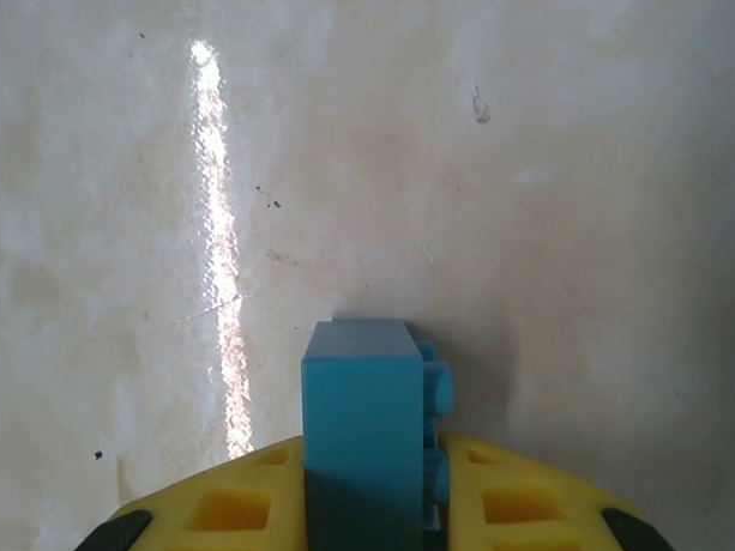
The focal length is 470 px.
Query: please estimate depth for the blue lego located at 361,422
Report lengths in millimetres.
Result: Maybe 74 millimetres.
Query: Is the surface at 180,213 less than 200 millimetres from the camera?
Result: yes
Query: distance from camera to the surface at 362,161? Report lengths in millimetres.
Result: 103 millimetres or so.
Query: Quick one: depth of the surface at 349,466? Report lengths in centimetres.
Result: That's 7.5 centimetres.
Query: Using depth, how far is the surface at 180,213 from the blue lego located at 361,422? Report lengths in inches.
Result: The distance is about 2.7 inches.
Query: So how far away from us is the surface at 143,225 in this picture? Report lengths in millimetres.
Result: 112 millimetres.
